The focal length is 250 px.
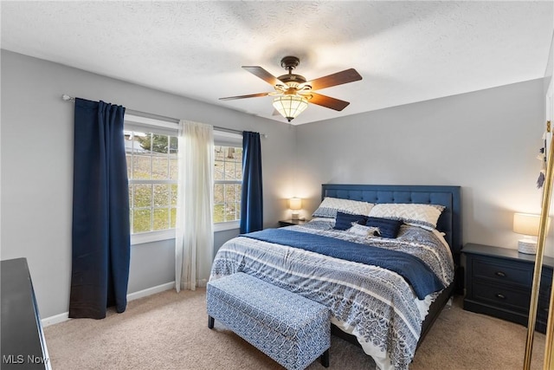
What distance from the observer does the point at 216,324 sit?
96.1 inches

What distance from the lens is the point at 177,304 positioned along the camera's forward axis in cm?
285

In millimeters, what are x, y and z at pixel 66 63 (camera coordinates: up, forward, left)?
(1158, 2424, 2013)

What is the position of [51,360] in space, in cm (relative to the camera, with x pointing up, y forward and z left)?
(-135, 195, 173)

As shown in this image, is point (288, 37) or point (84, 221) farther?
point (84, 221)

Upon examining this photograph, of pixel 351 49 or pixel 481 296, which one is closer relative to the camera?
pixel 351 49

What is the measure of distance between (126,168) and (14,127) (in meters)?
0.92

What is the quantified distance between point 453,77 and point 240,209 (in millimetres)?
3176

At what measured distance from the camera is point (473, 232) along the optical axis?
3.09m

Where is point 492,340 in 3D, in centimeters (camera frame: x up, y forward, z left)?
(-134, 219, -186)

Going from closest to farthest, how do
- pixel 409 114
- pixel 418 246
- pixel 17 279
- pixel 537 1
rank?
pixel 17 279
pixel 537 1
pixel 418 246
pixel 409 114

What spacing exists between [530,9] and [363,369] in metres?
2.66

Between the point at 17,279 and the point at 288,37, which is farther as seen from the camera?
the point at 288,37

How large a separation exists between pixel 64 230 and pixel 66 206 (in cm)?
24

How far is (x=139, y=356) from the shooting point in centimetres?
199

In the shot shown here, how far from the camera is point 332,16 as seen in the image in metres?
1.68

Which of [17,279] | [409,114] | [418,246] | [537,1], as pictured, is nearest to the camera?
[17,279]

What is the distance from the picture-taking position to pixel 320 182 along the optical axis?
15.1ft

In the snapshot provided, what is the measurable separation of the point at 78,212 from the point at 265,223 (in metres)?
2.61

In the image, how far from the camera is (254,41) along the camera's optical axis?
1.98 metres

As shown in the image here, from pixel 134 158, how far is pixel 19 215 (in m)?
1.15

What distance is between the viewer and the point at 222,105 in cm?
368

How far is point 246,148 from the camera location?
13.0 feet
